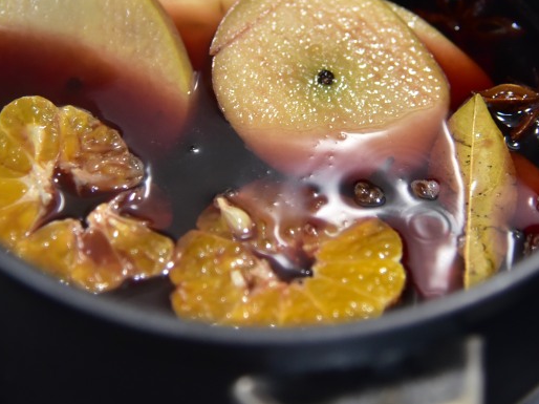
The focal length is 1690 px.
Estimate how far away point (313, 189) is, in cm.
40.6
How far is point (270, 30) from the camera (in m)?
0.43
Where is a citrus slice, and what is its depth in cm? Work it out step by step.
Location: (276, 298)
Endpoints: (175, 285), (404, 273)
Apparent span = sqrt((404 - 175)^2 + (285 - 273)^2) = 229 px
Actual span: about 5.0 cm
Distance = focal length * actual span / apparent span = 1690 * 5.0 / 229 = 36.9 cm
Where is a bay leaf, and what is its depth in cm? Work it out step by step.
Location: (483, 189)
Endpoints: (477, 94), (488, 277)
Apparent span = sqrt((488 - 477)^2 + (277 - 94)^2) = 183 px
Actual span: about 4.4 cm
Distance = focal length * actual span / apparent span = 1690 * 4.4 / 183 = 40.6 cm
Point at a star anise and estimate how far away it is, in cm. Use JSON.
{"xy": [468, 14], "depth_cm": 45.3}
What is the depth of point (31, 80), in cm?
42.4
